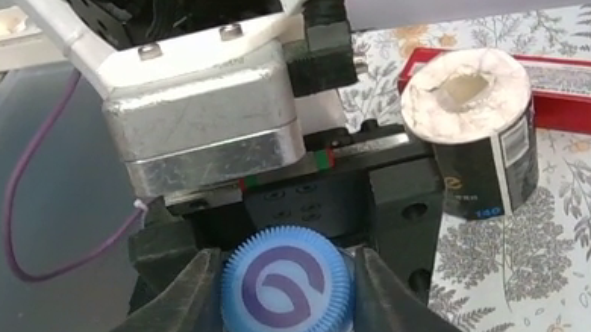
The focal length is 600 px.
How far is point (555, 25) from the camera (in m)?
0.61
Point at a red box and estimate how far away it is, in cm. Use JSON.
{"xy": [576, 91], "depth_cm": 49.8}
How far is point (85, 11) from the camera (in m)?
0.28
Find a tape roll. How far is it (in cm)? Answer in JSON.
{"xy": [465, 103], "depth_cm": 44.0}
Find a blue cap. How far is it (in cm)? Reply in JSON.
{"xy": [287, 281], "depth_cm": 13.5}
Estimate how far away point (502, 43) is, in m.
0.62
